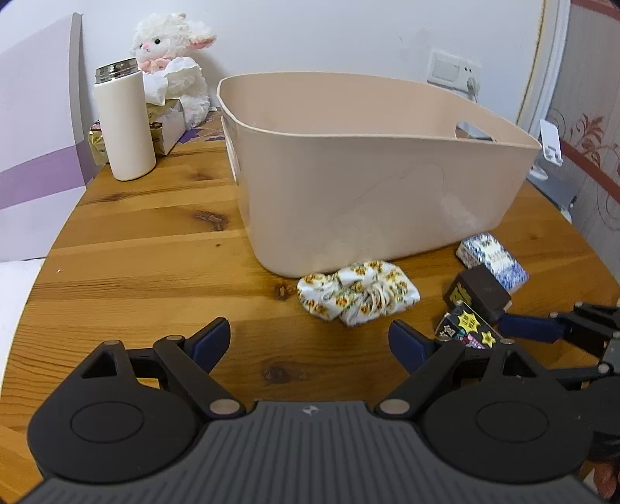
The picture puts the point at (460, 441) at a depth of four centimetres.
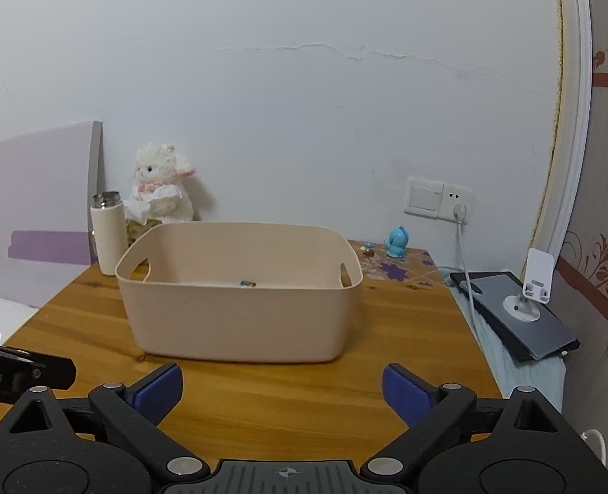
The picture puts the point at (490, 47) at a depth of sixty-two centimetres.
